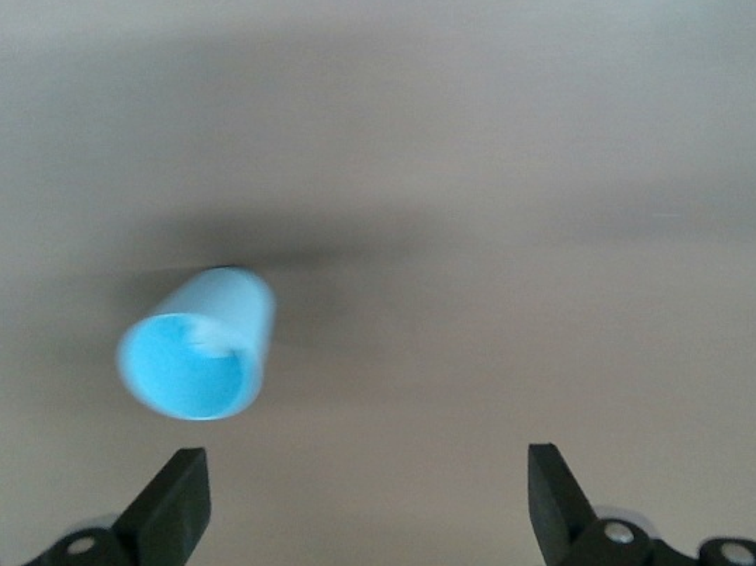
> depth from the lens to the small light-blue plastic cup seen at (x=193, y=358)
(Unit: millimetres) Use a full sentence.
In this image, the depth of the small light-blue plastic cup seen at (x=193, y=358) is roughly 349 millimeters.
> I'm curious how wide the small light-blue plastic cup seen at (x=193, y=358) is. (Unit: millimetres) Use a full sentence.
The width across the small light-blue plastic cup seen at (x=193, y=358) works out to 107 millimeters.
